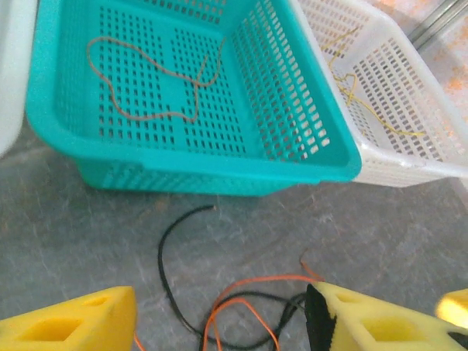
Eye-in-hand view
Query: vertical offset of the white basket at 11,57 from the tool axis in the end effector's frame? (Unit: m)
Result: 0.063 meters up
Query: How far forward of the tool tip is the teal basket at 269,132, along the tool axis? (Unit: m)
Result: 0.284 meters
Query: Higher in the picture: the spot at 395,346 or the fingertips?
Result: The fingertips
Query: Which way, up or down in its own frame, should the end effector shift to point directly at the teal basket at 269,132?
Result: Down
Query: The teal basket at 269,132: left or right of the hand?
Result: Right
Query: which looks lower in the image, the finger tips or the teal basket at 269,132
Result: The finger tips
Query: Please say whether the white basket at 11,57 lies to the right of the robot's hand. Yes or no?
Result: No
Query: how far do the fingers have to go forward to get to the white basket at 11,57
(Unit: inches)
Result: 4.6 inches
